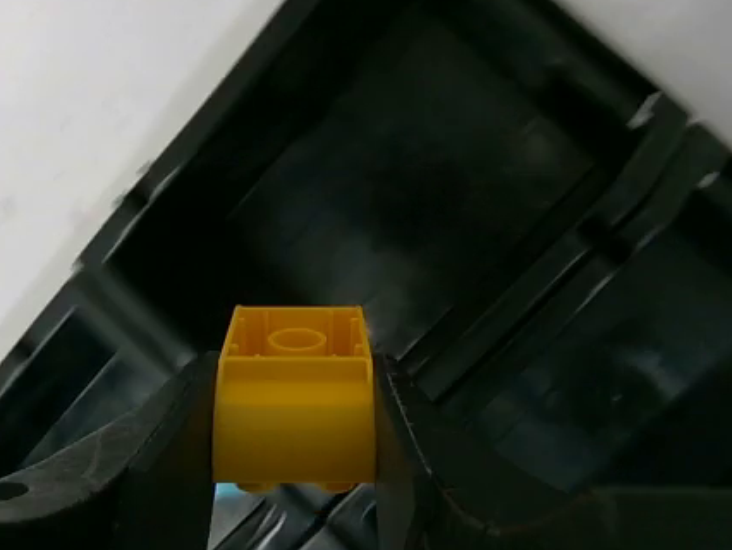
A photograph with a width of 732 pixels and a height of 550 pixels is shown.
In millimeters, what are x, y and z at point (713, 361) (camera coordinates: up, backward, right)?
(-34, -271, 136)

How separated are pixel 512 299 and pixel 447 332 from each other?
0.07 m

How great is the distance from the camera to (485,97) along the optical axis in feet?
0.90

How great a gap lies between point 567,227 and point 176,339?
12.9 cm

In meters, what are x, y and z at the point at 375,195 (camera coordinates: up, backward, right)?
(0.033, -0.285, 0.004)

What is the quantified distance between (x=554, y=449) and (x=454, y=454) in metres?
0.21

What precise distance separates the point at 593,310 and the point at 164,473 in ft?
0.72

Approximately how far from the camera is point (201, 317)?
0.29 metres

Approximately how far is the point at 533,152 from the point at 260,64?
0.12 meters

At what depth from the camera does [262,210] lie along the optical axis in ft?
0.96

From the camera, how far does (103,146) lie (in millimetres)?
303

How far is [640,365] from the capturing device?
10.83 inches

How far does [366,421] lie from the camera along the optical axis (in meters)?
0.13

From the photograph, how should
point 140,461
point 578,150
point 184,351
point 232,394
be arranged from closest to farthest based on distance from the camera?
1. point 140,461
2. point 232,394
3. point 184,351
4. point 578,150

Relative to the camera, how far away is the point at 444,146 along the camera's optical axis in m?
0.28

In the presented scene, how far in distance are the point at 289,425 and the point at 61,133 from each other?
0.781 ft

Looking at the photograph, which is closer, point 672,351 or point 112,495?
point 112,495

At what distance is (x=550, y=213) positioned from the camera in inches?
10.82

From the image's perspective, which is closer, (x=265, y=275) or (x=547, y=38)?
(x=547, y=38)

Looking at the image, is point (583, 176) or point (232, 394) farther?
point (583, 176)

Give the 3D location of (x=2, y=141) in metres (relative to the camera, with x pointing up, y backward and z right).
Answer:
(0.064, -0.310, -0.173)

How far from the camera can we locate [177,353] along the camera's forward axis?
8.73 inches

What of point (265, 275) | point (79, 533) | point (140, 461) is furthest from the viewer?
point (265, 275)
